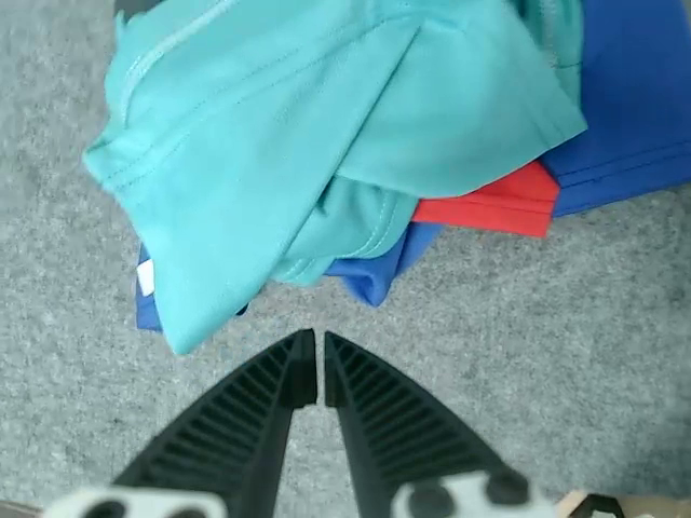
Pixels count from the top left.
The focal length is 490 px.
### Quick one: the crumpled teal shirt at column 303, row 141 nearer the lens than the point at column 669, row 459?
yes

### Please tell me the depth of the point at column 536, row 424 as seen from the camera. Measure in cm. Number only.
25.2

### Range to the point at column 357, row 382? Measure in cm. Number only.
10.8

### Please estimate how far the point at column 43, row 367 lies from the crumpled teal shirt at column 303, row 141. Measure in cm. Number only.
25.4

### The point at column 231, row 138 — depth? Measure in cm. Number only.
17.7

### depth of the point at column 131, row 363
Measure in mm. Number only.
303

